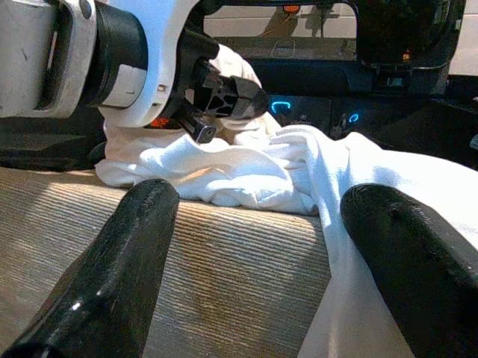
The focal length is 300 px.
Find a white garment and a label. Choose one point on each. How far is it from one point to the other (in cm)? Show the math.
White garment: at (289, 169), depth ≈ 12.5 cm
Label: at (131, 77), depth ≈ 13.6 cm
Difference in the image plane ≈ 8.0 cm
Depth difference = 13.6 - 12.5 = 1.1 cm
Distance = √(difference in the image plane² + depth difference²) = √(8.0² + 1.1²) = 8.1 cm
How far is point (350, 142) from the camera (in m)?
0.12
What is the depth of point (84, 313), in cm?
5.3
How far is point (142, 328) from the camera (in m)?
0.07
